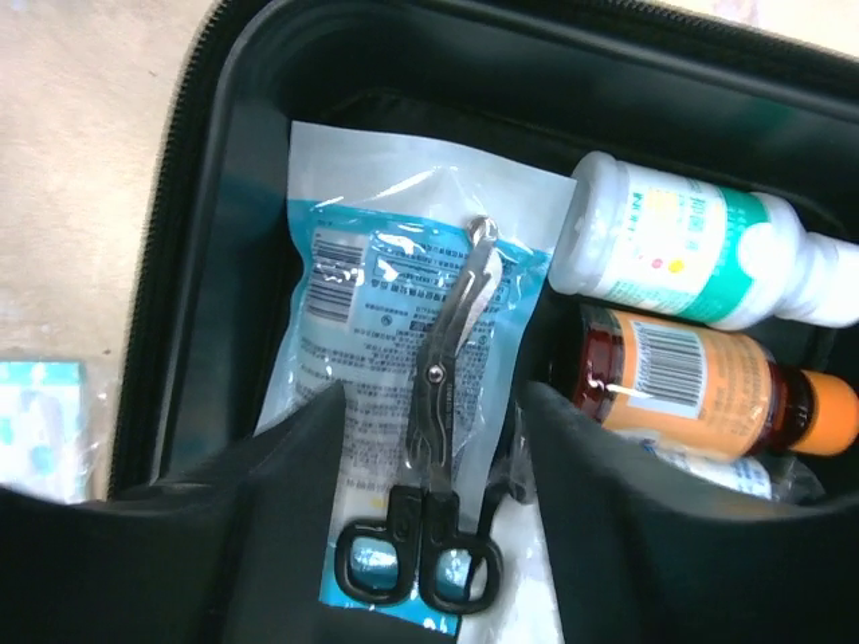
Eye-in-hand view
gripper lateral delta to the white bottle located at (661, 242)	6.5 centimetres to the right
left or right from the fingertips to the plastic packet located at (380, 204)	Left
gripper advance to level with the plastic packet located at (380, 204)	6.3 centimetres
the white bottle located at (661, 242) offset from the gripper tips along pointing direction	3.5 centimetres
